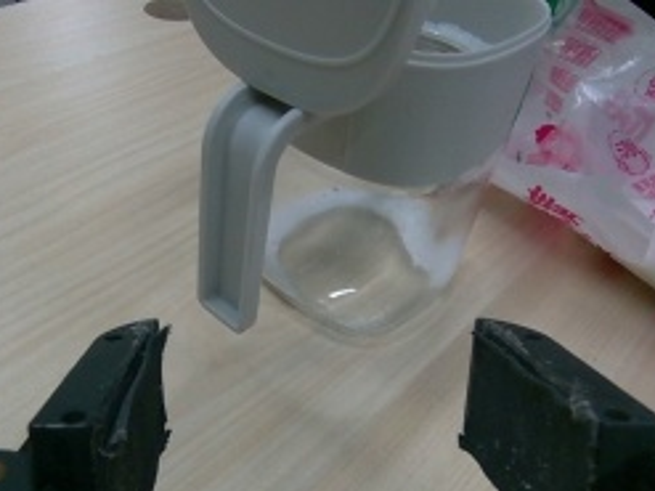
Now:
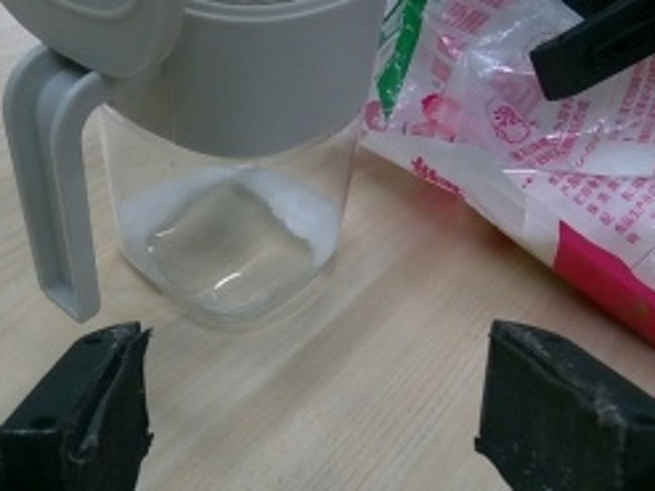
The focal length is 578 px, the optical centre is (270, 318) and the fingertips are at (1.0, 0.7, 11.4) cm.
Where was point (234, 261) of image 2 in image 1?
[359, 279]
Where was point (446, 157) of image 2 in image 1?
[569, 187]
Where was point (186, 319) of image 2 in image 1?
[319, 333]
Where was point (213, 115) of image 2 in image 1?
[386, 147]
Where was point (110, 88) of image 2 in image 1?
[305, 123]
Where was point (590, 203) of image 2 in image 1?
out of view
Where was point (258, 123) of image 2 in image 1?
[425, 155]
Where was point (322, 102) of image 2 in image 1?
[476, 136]
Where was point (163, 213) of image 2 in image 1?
[287, 231]
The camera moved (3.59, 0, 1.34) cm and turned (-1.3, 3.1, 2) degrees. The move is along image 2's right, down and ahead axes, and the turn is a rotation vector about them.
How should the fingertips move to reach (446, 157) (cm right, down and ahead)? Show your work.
Same point in image 1: (569, 187)
Lens distortion: small
Without the rotation = (569, 187) rotated by (1.3, -3.1, -2) degrees = (527, 167)
Disparity in x = 527 - 446 = 81 px
Pixels from centre = 527 - 270 = 257 px
Depth = (focal length × move right - pixels from centre × move ahead) / disparity = (578 × 3.59 - 257 × 1.34) / 81 = (2075.02 - 344.38) / 81 = 1730.64 / 81 = 21.4 cm
Right of the camera = (x - centre x) × depth / focal length = (446 - 270) × 21.4 / 578 = 6.5 cm
Down from the camera = (y - centre y) × depth / focal length = (157 - 318) × 21.4 / 578 = -6.0 cm
Offset = (right, down, depth) - fingertips = (6.5, -6.0, 21.4) - (1.0, 0.7, 11.4) = (5.5, -6.7, 10.0) cm
Between the fingers? no
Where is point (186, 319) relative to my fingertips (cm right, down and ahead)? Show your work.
Same point in image 1: (319, 333)
Lens distortion: small
Without the rotation = (319, 333) rotated by (1.3, -3.1, -2) degrees = (288, 319)
Disparity in x = 288 - 186 = 102 px
Pixels from centre = 288 - 270 = 18 px
Depth = (focal length × move right - pixels from centre × move ahead) / disparity = (578 × 3.59 - 18 × 1.34) / 102 = (2075.02 - 24.12) / 102 = 2050.9 / 102 = 20.1 cm
Right of the camera = (x - centre x) × depth / focal length = (186 - 270) × 20.1 / 578 = -2.9 cm
Down from the camera = (y - centre y) × depth / focal length = (319 - 318) × 20.1 / 578 = 0.0 cm
Offset = (right, down, depth) - fingertips = (-2.9, 0.0, 20.1) - (1.0, 0.7, 11.4) = (-3.9, -0.7, 8.7) cm
Between the fingers? no
